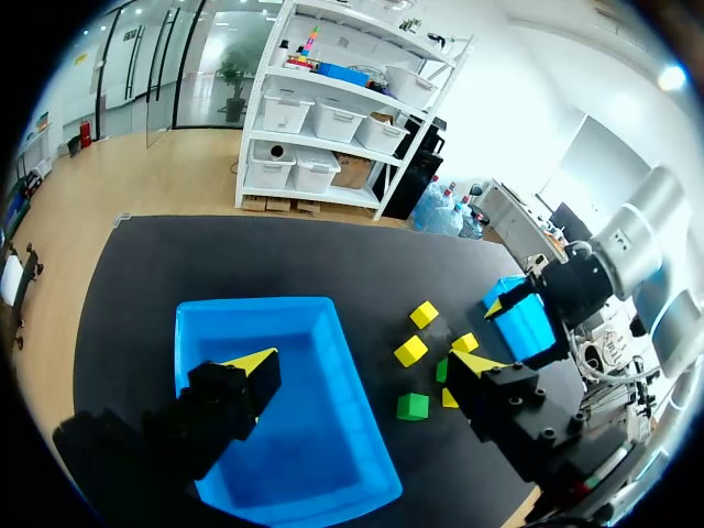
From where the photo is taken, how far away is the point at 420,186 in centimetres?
186.6

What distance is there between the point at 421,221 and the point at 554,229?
1.72 metres

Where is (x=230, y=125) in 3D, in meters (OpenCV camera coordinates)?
(-1.606, -1.737, 2.084)

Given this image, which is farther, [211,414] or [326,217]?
[326,217]

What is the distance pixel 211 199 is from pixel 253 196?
1.046 feet

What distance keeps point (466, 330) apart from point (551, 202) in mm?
3337

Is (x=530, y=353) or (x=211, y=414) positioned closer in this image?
(x=211, y=414)

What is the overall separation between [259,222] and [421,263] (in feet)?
1.12

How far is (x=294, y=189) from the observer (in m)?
1.50

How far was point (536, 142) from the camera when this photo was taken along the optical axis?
2142mm

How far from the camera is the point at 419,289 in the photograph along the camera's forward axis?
1.428ft

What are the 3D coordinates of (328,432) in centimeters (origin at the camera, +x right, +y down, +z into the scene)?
(-3.9, 18.6, 21.3)

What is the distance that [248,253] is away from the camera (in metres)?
0.33

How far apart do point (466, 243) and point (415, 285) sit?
1.127 ft

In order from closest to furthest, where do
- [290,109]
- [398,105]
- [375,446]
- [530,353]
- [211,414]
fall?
[211,414]
[375,446]
[530,353]
[290,109]
[398,105]

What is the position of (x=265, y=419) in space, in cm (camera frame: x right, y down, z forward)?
(-10.5, 16.4, 19.6)

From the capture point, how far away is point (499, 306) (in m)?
0.30

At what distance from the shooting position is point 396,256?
1.555 feet

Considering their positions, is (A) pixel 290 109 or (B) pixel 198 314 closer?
(B) pixel 198 314

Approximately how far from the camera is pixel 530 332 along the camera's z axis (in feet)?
1.24

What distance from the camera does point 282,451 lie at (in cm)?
17.8

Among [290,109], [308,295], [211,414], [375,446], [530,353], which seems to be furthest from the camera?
[290,109]

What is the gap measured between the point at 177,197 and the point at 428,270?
5.585ft
